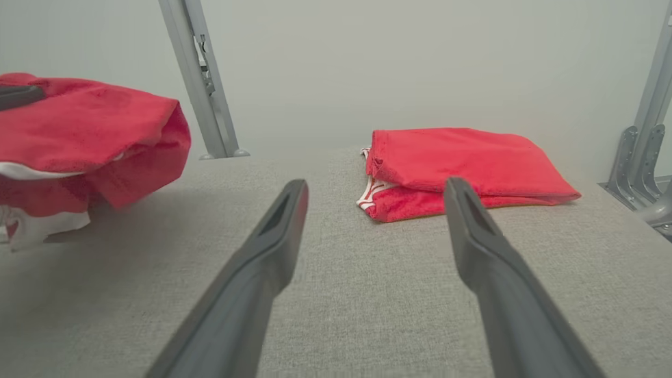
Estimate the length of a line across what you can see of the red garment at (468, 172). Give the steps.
Real size ≈ 19.9 cm
Edges: (369, 176), (556, 170)
Size in pixels = √((556 − 369)² + (176 − 170)²) = 187 px
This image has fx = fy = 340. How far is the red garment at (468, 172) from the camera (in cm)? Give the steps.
Distance from the camera = focal length × real size / size in pixels = 340 × 19.9 / 187 = 36.2 cm
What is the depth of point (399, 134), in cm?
42.2
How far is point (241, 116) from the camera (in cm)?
76.1
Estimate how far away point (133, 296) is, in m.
0.24
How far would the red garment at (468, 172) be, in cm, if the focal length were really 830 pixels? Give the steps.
Distance from the camera = focal length × real size / size in pixels = 830 × 19.9 / 187 = 88.3 cm
